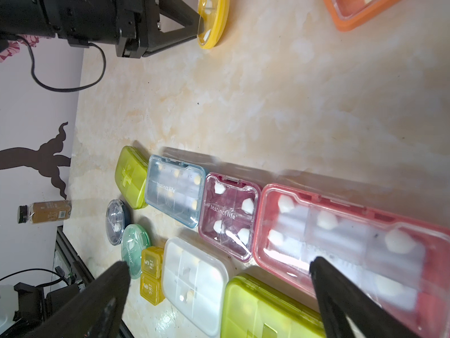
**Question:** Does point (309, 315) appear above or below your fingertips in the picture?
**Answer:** below

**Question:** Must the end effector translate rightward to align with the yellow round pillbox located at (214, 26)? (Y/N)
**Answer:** N

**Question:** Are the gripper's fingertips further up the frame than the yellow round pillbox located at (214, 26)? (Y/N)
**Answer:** N

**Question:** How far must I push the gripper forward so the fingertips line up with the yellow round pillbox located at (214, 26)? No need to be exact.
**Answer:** 21 cm

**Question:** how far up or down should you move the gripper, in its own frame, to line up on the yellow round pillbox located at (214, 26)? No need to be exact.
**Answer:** 12 cm up

